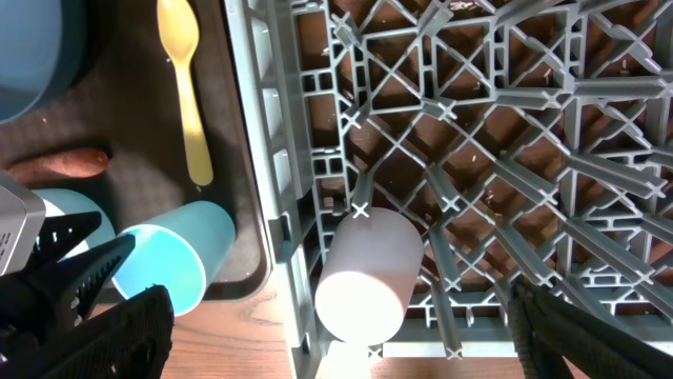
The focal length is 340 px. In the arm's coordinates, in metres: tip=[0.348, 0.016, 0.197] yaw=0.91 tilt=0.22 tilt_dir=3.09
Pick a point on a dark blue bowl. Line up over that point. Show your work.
Dark blue bowl: pixel (43, 24)
Where the gripper would land: (358, 196)
Offset right in the picture ≈ -0.281 m
Offset up in the picture ≈ 0.121 m
Picture right, in the arm's axes = (cos(yaw), sin(yaw)) = (cos(0.91), sin(0.91)) = (0.614, 0.790)
Picture up, in the arm's axes = (-sin(yaw), cos(yaw)) = (-0.790, 0.614)
Move = offset right · picture right + offset up · picture up = -0.281 · (0.614, 0.790) + 0.121 · (-0.790, 0.614) = (-0.268, -0.148) m
Goal = tip + move = (0.348, 0.016) + (-0.268, -0.148) = (0.080, -0.132) m
Length of the move = √((-0.268)² + (-0.148)²) = 0.306 m
Already lined up (within 0.02 m)? 0.306 ≥ 0.02, so no
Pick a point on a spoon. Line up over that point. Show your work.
Spoon: pixel (179, 26)
Where the gripper would land: (358, 196)
Offset right in the picture ≈ -0.151 m
Offset up in the picture ≈ 0.114 m
Picture right, in the arm's axes = (cos(yaw), sin(yaw)) = (cos(0.91), sin(0.91)) = (0.614, 0.790)
Picture up, in the arm's axes = (-sin(yaw), cos(yaw)) = (-0.790, 0.614)
Move = offset right · picture right + offset up · picture up = -0.151 · (0.614, 0.790) + 0.114 · (-0.790, 0.614) = (-0.183, -0.049) m
Goal = tip + move = (0.348, 0.016) + (-0.183, -0.049) = (0.165, -0.033) m
Length of the move = √((-0.183)² + (-0.049)²) = 0.189 m
Already lined up (within 0.02 m)? 0.189 ≥ 0.02, so no
